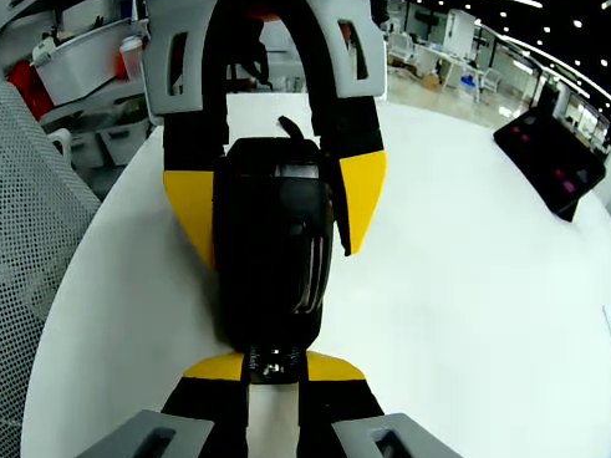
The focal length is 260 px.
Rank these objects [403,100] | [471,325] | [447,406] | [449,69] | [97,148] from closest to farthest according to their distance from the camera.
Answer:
[447,406] < [471,325] < [97,148] < [403,100] < [449,69]

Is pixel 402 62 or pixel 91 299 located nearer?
pixel 91 299

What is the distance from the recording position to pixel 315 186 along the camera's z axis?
91 millimetres

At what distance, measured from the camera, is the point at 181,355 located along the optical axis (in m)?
0.121

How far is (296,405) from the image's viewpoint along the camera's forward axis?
11.4 centimetres

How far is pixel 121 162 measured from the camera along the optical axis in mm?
1188

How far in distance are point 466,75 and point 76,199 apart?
4699 mm

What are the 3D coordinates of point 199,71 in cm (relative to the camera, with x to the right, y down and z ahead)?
(-3.9, -6.1, 8.2)

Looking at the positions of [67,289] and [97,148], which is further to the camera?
[97,148]

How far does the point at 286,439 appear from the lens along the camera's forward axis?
9.9cm

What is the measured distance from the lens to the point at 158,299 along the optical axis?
5.57 inches

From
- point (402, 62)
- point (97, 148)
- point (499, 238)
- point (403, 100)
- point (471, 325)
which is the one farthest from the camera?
point (402, 62)

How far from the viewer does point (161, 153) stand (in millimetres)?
254

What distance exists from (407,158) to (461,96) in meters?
4.185

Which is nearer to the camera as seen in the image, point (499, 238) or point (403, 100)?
point (499, 238)

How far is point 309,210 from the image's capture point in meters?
0.089

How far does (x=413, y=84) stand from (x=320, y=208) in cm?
392.8

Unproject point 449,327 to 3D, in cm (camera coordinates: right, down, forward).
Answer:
(9.8, 6.5, 14.8)

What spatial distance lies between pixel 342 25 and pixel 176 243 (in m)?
0.171

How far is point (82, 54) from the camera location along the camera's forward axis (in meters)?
0.526

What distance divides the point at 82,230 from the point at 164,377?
0.169 m

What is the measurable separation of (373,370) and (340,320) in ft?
0.119

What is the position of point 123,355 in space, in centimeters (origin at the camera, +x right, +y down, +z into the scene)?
(-10.1, 7.5, 11.2)
